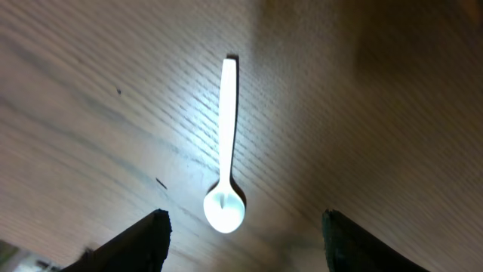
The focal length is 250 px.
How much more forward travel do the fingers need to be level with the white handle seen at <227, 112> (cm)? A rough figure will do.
9
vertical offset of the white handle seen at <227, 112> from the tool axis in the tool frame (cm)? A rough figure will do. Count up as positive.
1
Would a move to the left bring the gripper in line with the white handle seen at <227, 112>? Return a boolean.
true
